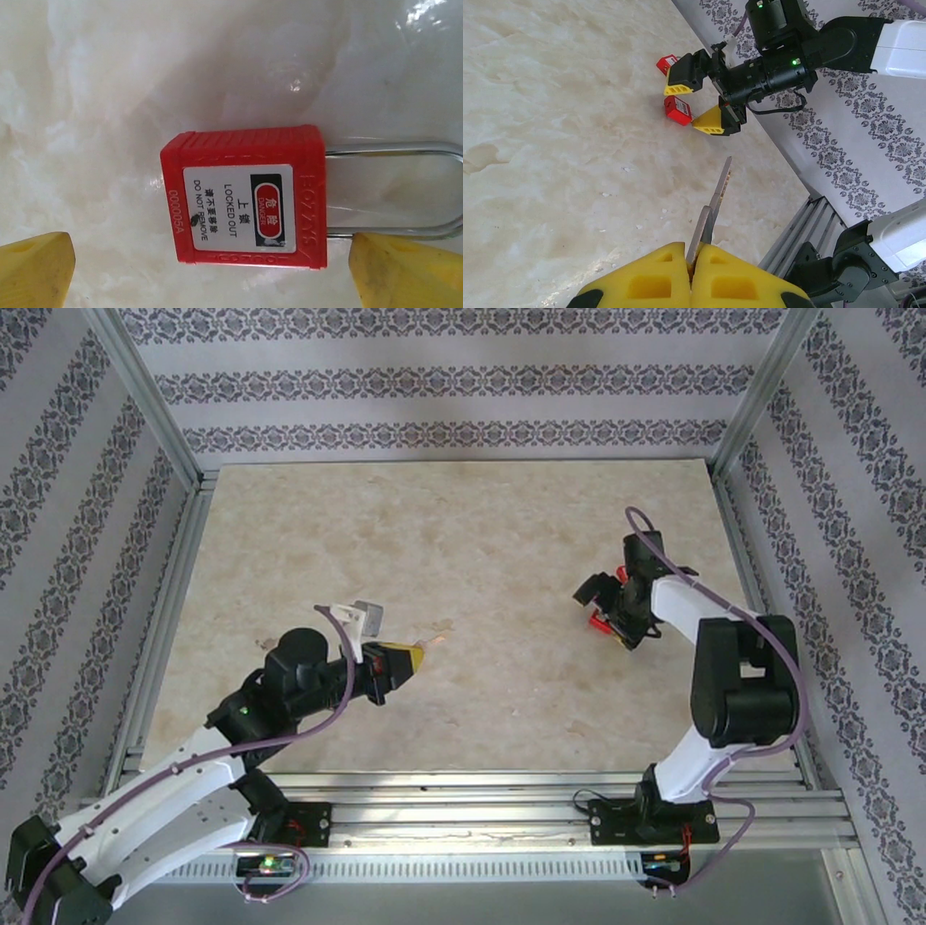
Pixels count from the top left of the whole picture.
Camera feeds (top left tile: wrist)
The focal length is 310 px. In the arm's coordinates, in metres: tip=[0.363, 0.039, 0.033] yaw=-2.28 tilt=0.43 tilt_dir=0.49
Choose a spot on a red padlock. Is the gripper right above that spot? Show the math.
Red padlock: at (246, 198)
Spot straight below the gripper: (216, 241)
Gap right in the image ≈ 0.009 m
Gap up in the image ≈ 0.017 m
Image right, in the arm's axes = (cos(yaw), sin(yaw)) = (cos(-2.28), sin(-2.28)) = (-0.651, -0.759)
Image up, in the arm's axes = (-sin(yaw), cos(yaw)) = (0.759, -0.651)
Move = gap right × image right + gap up × image up = 0.009 × (-0.651, -0.759) + 0.017 × (0.759, -0.651) = (0.007, -0.018) m
Goal = tip + move = (0.363, 0.039) + (0.007, -0.018) = (0.370, 0.021) m
Length of the move = √(0.007² + (-0.018)²) = 0.019 m
Lined up (within 0.02 m)? 0.019 < 0.02, so yes
